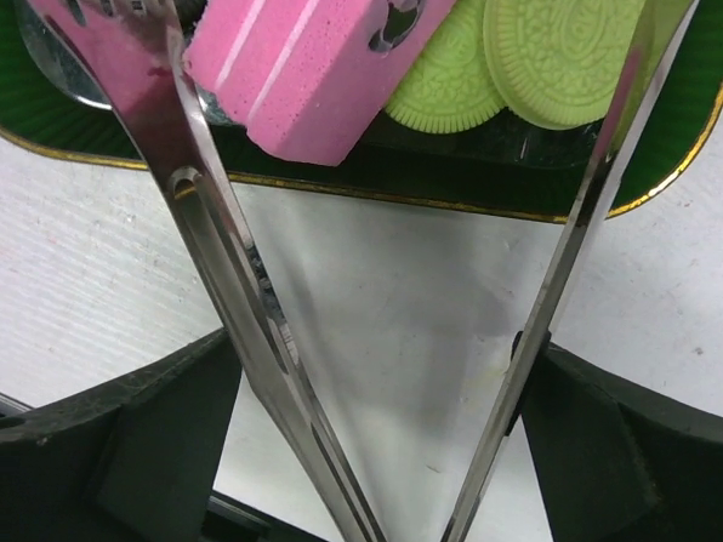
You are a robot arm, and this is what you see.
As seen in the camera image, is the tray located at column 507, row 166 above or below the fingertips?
above
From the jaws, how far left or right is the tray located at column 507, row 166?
1.4 inches right
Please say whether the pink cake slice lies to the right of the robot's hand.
no
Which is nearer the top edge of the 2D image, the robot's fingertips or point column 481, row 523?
the robot's fingertips
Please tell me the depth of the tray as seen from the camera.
about 5.2 inches
